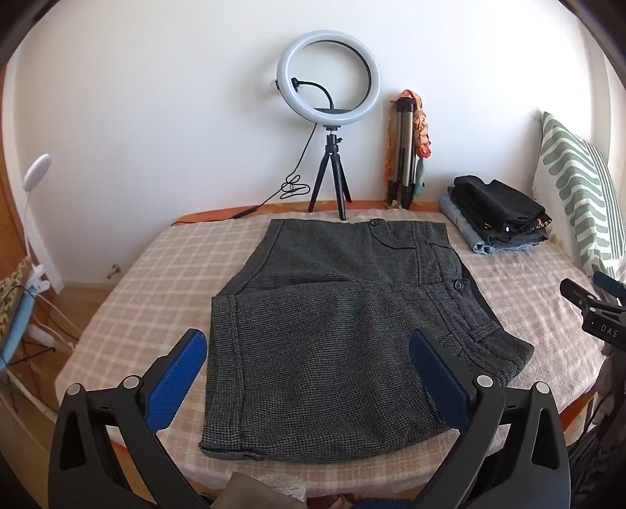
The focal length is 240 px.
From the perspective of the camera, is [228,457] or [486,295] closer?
[228,457]

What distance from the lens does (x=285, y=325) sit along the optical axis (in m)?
0.281

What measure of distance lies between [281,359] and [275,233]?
0.896ft

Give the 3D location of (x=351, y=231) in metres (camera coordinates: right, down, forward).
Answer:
(0.083, -0.056, 0.467)

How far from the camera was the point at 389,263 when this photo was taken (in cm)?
36.5

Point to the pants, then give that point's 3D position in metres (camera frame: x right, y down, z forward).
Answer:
(333, 333), at (0.027, 0.083, 0.265)

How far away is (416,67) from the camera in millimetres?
418

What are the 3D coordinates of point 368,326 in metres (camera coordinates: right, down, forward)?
(0.070, 0.078, 0.271)

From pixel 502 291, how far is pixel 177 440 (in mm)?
517

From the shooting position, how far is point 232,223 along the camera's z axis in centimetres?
56.7

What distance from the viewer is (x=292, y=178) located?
2.038 ft

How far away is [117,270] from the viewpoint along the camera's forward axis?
827mm

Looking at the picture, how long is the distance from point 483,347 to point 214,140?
28.25 inches

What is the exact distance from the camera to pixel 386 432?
0.164 meters

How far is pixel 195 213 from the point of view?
0.679 metres

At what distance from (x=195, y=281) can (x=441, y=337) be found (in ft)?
1.300

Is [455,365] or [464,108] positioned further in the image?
[464,108]

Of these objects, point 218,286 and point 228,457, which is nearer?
point 228,457

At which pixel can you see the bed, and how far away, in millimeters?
(129,274), 431 millimeters
